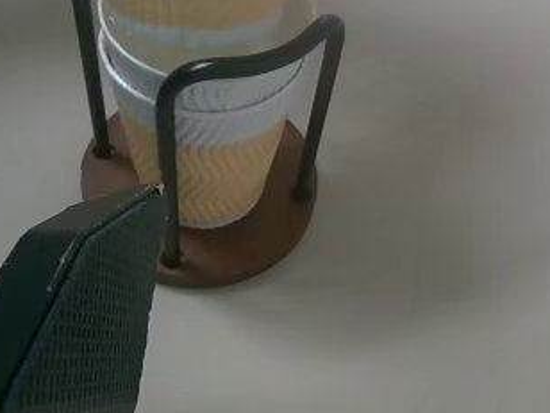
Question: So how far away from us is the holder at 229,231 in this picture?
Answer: about 0.294 m

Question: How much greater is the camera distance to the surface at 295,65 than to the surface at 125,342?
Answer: about 0.132 m

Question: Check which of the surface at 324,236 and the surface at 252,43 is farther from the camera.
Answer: the surface at 324,236

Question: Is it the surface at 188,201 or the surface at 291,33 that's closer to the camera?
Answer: the surface at 291,33

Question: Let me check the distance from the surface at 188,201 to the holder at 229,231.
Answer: about 0.030 m

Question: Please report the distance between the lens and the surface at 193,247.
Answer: about 0.288 m

